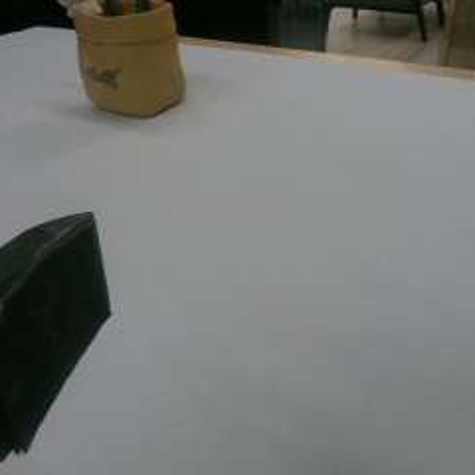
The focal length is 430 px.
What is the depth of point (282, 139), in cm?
31.6
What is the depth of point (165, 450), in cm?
13.9
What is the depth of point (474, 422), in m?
0.141
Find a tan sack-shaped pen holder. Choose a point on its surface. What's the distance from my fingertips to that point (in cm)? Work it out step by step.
Where the fingertips would meet: pixel (322, 262), depth: about 11.2 cm
Tan sack-shaped pen holder: pixel (129, 64), depth: about 32.6 cm
Forward = object depth - fingertip depth = 32.6 - 11.2 = 21.4 cm
Right of the fingertips: about -13.0 cm
Down from the fingertips: about -13.8 cm
Straight-line distance = sqrt(forward^2 + right^2 + down^2) = sqrt(21.4^2 + (-13.0)^2 + (-13.8)^2) = 28.6 cm
